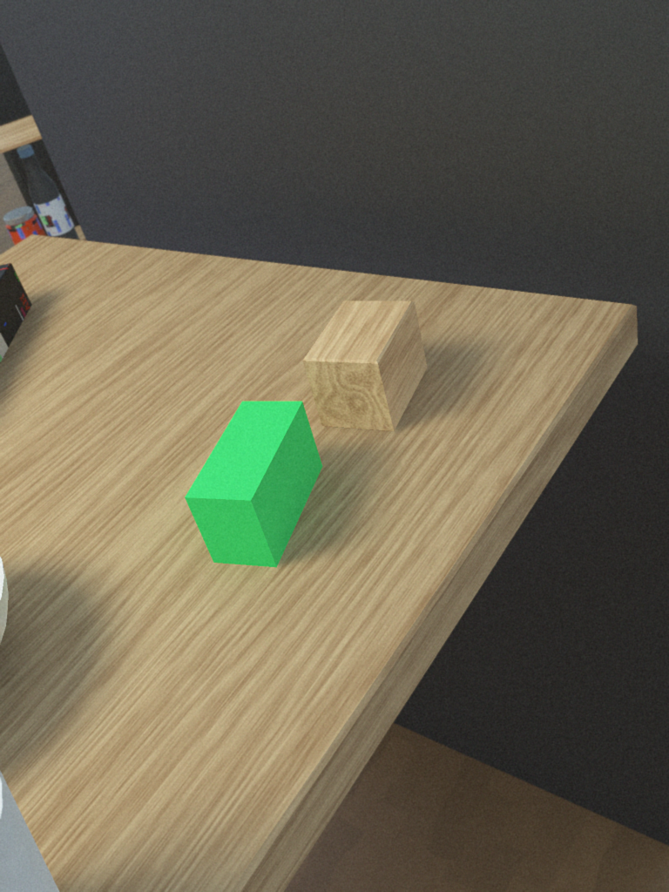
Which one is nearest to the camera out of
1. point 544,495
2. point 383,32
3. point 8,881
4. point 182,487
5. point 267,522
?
point 8,881

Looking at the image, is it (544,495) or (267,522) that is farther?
(544,495)

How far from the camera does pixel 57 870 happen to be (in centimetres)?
31.5

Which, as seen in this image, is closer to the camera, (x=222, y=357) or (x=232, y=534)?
(x=232, y=534)

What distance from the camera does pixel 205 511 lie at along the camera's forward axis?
39.6 cm

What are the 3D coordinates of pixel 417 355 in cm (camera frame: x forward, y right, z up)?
(48.7, 4.6, 4.9)

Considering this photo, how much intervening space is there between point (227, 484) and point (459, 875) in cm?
79.4

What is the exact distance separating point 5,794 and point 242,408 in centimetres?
23.0

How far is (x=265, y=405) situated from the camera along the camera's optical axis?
1.430ft

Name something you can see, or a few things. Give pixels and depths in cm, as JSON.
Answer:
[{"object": "block", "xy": [256, 483], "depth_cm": 39.0}]

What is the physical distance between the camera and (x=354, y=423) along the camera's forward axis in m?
0.47

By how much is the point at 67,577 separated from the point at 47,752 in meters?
0.10

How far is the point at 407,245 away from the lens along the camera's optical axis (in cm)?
65.1

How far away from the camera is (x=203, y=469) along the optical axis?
1.335 feet

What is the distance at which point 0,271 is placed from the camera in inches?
26.01

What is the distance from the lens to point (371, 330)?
46.2cm

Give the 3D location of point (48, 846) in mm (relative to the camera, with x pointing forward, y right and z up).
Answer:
(323, -104, -145)

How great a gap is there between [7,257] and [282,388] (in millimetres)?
390
